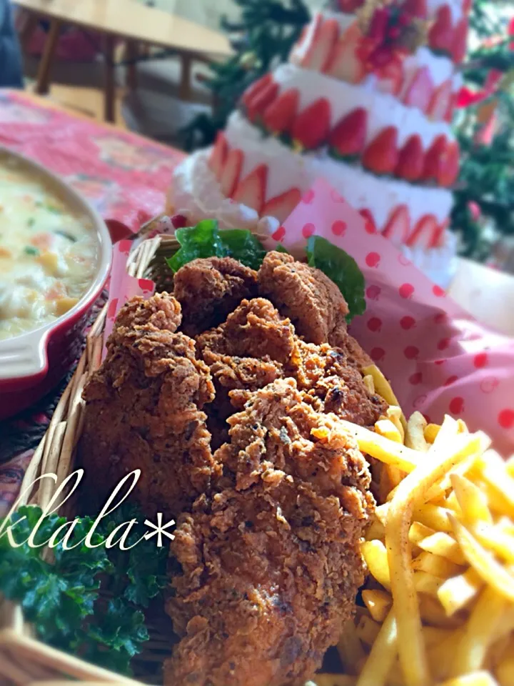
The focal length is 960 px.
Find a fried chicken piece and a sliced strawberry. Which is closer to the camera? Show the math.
Fried chicken piece: at (148, 411), depth ≈ 36.5 cm
Sliced strawberry: at (348, 57), depth ≈ 67.6 cm
Comparison: 36.5 < 67.6
Closer to the camera: fried chicken piece
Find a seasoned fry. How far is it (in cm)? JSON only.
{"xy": [478, 632], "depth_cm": 34.5}
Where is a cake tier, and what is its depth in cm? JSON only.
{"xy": [375, 200], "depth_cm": 71.5}
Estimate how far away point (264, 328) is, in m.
0.387
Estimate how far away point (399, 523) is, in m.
0.365
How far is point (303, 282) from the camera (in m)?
0.399
